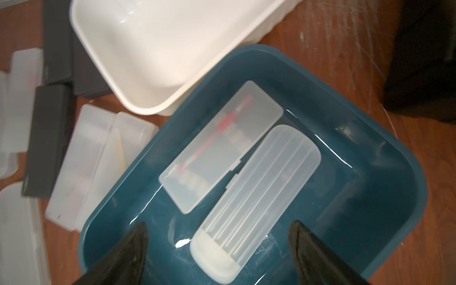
Input: Question for the scene: gripper goes 14 centimeters ahead in its facing direction — is the blue bin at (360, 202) still beyond it? Write 1 for yes and 0 for no.
Output: 0
Input: For alignment with the blue bin, is a rightward move of the end effector required? Write 1 for yes and 0 for no.
Output: 1
